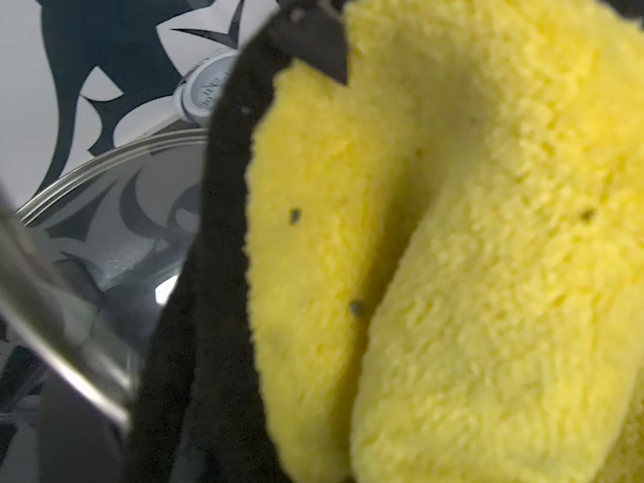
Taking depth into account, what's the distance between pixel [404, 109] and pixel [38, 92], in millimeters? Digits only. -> 523
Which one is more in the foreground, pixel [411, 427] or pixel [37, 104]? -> pixel [411, 427]
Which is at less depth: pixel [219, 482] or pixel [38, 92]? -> pixel [219, 482]
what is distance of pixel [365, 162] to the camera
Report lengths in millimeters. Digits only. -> 69
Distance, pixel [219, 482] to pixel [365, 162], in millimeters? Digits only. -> 48
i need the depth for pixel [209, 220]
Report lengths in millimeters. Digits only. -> 71
